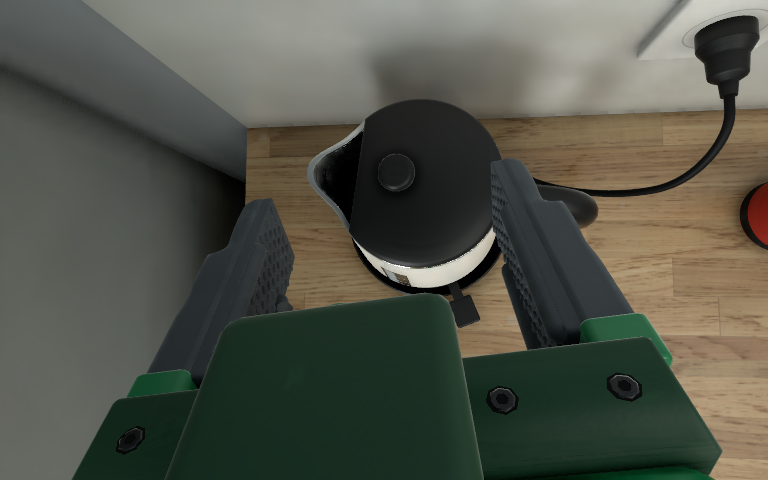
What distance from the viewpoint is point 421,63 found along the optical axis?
1.239 ft

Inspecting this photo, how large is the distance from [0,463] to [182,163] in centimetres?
43.2

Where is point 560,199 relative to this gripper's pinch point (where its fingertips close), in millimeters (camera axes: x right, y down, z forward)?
(119, -17, 136)

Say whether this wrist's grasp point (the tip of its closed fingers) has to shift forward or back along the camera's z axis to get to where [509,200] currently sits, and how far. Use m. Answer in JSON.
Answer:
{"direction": "back", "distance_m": 0.033}

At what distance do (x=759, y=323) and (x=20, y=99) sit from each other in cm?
77.7

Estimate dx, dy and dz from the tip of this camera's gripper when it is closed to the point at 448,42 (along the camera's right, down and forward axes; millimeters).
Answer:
(51, -146, 185)

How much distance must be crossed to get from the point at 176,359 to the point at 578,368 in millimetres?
83

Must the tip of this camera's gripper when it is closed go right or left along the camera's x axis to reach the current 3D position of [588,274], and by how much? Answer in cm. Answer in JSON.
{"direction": "right", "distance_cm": 4.5}

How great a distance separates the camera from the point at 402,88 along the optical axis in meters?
0.429

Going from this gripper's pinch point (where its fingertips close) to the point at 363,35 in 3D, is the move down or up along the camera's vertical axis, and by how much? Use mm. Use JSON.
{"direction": "up", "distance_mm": 147}

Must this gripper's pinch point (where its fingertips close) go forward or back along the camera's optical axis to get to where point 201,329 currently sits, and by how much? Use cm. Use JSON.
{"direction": "back", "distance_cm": 5.4}

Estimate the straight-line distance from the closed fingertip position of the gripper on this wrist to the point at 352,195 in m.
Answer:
0.279

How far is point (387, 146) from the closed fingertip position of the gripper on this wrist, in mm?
148

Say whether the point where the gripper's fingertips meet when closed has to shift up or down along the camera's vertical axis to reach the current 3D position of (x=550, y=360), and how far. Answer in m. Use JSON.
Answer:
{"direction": "down", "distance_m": 0.029}

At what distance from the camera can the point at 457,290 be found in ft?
1.515

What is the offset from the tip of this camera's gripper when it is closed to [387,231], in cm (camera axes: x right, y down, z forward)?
(0.2, 0.4, 13.5)

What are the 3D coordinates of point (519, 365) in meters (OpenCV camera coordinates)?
(0.022, 0.020, 0.070)

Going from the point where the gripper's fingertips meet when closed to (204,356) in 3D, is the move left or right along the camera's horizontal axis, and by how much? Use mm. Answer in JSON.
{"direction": "left", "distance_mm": 41}

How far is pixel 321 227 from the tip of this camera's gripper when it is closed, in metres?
0.377

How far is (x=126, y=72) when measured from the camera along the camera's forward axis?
1.314 feet
